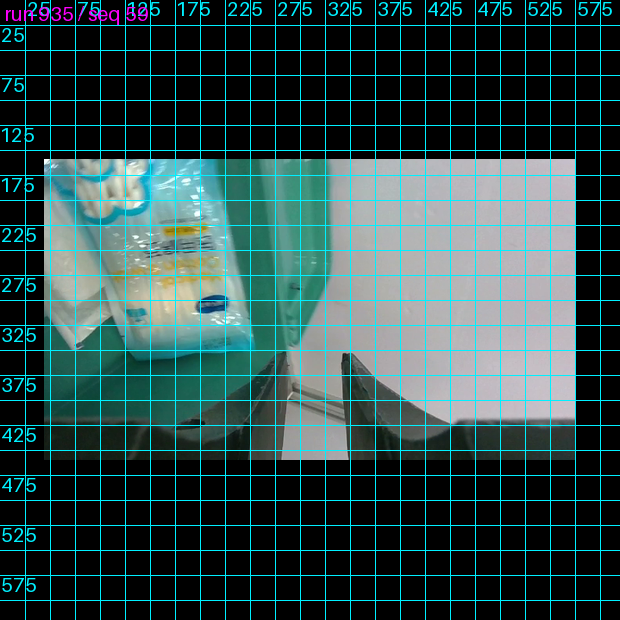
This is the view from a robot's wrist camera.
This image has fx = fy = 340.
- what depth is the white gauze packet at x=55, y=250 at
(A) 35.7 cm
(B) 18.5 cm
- (B)
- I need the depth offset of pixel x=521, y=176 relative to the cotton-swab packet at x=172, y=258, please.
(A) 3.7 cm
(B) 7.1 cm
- (B)
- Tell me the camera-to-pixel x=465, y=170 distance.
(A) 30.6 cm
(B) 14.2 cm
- (A)
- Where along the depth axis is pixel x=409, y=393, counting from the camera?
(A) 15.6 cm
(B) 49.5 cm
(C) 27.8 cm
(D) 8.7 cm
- (B)
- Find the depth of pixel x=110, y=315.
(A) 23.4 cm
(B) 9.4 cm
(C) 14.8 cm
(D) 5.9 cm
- (A)
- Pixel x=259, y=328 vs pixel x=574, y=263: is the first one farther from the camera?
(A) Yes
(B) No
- (B)
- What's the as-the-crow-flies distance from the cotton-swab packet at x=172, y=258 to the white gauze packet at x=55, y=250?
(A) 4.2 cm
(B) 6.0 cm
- (B)
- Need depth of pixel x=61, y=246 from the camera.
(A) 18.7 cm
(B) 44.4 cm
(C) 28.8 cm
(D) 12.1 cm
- (A)
